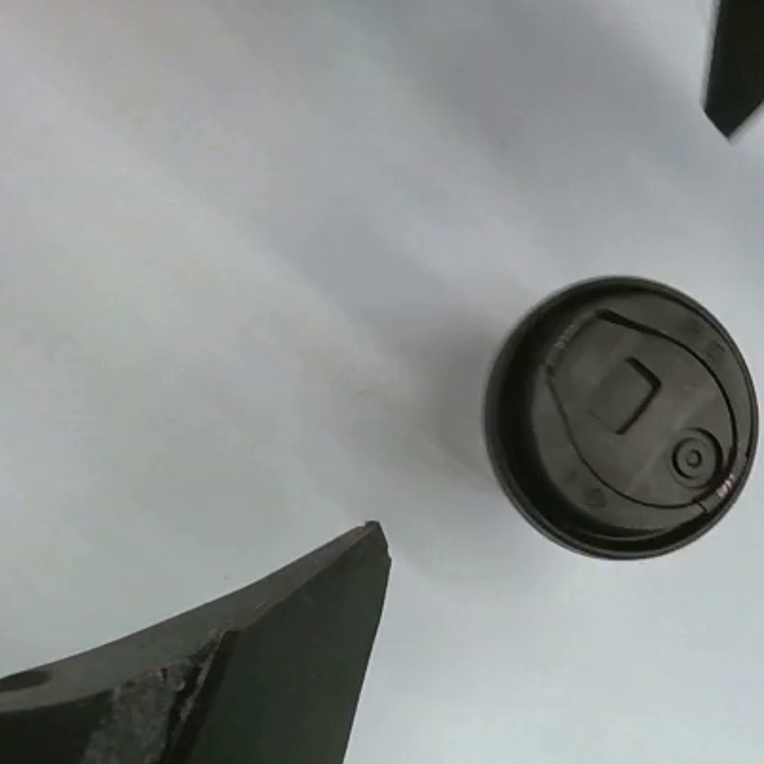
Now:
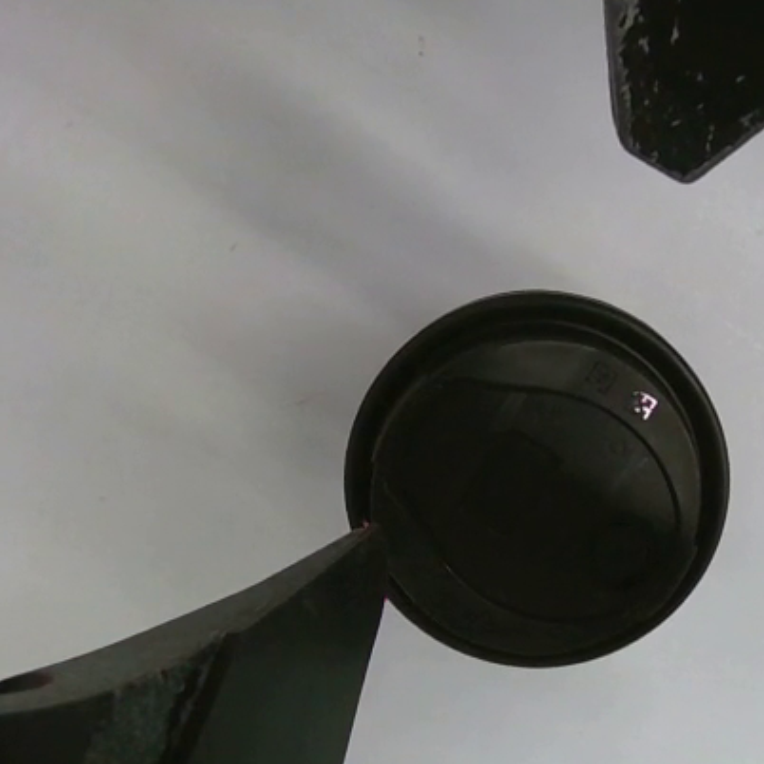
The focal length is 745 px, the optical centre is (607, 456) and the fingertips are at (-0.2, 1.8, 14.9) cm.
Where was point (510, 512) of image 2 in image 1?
[623, 417]
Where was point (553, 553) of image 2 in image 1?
[650, 453]
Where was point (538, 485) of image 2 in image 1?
[644, 400]
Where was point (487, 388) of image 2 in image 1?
[617, 323]
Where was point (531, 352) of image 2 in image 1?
[648, 307]
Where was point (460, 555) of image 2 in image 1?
[585, 445]
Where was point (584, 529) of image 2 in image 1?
[672, 437]
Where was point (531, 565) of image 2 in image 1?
[633, 459]
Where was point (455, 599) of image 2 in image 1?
[576, 480]
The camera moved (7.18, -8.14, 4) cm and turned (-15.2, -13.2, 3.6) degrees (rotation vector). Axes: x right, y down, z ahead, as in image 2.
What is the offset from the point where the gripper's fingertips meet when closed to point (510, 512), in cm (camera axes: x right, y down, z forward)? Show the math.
In image 1: (623, 417)
Lens distortion: small
With the camera's turn undone = (623, 417) rotated by (15.2, 13.2, -3.6) degrees = (796, 199)
Shift in y = 199 - 512 = -313 px
Pixels from centre = 199 - 456 = -257 px
Depth = (focal length * move down - pixels from centre * move ahead) / shift = (745 * (-8.14) - (-257) * 4) / (-313) = (-6064.3 - (-1028)) / (-313) = -5036.3 / (-313) = 16.1 cm
Right of the camera = (x - centre x) * depth / focal length = (510 - 607) * 16.1 / 745 = -2.1 cm
Down from the camera = (y - centre y) * depth / focal length = (512 - 456) * 16.1 / 745 = 1.2 cm
From the fingertips = (right, down, depth) - fingertips = (-2.1, 1.2, 16.1) - (-0.2, 1.8, 14.9) = (-1.9, -0.6, 1.2) cm
Would the fingertips close on that exact spot? maybe
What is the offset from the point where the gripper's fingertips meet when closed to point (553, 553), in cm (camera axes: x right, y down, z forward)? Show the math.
In image 1: (650, 453)
Lens distortion: small
With the camera's turn undone = (650, 453) rotated by (15.2, 13.2, -3.6) degrees = (827, 236)
Shift in y = 236 - 553 = -317 px
Pixels from centre = 236 - 456 = -220 px
Depth = (focal length * move down - pixels from centre * move ahead) / shift = (745 * (-8.14) - (-220) * 4) / (-317) = (-6064.3 - (-880)) / (-317) = -5184.3 / (-317) = 16.4 cm
Right of the camera = (x - centre x) * depth / focal length = (553 - 607) * 16.4 / 745 = -1.2 cm
Down from the camera = (y - centre y) * depth / focal length = (553 - 456) * 16.4 / 745 = 2.1 cm
From the fingertips = (right, down, depth) - fingertips = (-1.2, 2.1, 16.4) - (-0.2, 1.8, 14.9) = (-1.0, 0.3, 1.5) cm
Would the fingertips close on that exact spot? maybe
